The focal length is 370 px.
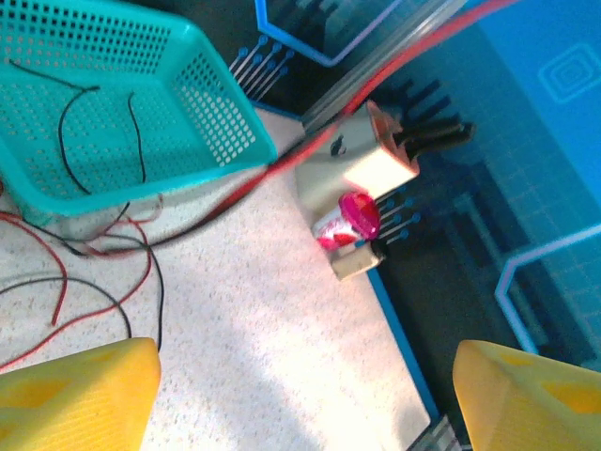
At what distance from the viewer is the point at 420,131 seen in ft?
2.057

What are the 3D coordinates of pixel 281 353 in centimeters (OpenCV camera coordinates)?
(-2.7, 18.3, 52.0)

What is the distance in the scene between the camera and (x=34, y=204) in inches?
11.08

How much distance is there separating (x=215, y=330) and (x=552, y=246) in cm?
56.6

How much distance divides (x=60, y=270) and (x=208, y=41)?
45.0 centimetres

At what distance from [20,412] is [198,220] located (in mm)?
477

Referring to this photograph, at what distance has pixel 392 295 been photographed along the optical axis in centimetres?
80.9

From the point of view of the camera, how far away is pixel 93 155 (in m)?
0.452

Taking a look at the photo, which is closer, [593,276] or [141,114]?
[141,114]

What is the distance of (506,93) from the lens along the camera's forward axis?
2.153ft

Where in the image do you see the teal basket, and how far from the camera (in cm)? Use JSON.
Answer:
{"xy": [211, 113], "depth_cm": 58.0}

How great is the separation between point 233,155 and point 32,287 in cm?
32.4

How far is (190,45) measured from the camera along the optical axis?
1.858 feet

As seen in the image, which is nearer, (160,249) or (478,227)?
(160,249)

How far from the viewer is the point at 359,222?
0.638 meters

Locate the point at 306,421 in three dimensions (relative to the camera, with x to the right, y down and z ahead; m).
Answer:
(0.008, 0.267, 0.495)

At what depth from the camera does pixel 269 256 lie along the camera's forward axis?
0.595m

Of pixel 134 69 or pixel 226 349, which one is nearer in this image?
pixel 226 349
